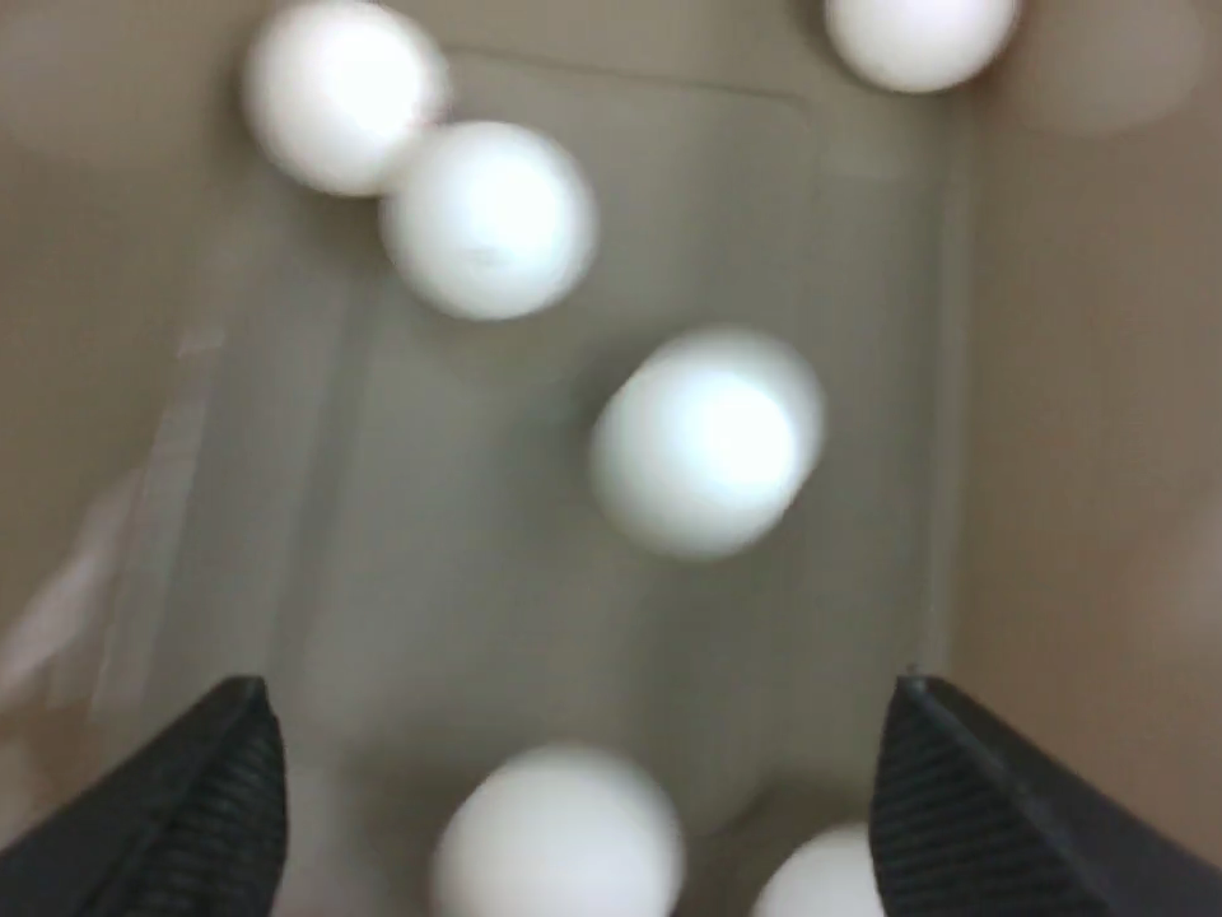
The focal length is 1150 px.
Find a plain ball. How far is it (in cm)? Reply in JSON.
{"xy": [918, 46], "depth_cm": 25.1}
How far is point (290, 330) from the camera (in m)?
0.263
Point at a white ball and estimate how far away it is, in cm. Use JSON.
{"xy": [488, 208], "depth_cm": 23.3}
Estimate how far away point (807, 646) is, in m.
0.235
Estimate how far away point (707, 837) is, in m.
0.224
